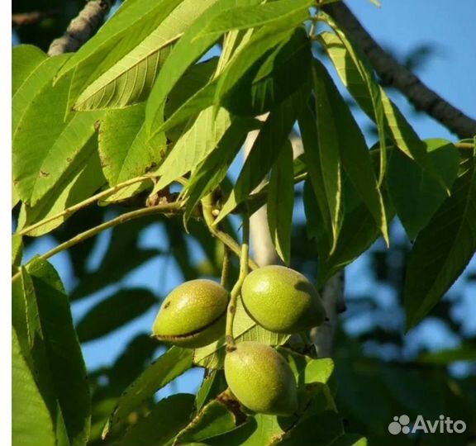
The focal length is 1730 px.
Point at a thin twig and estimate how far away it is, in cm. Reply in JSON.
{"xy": [238, 284], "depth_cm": 91.0}
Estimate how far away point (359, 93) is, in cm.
88.0
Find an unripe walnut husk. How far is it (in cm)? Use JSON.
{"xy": [282, 300], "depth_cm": 87.8}
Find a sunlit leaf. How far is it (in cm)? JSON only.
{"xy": [347, 145], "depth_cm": 89.2}
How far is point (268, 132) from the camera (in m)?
0.89
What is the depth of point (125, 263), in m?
1.31
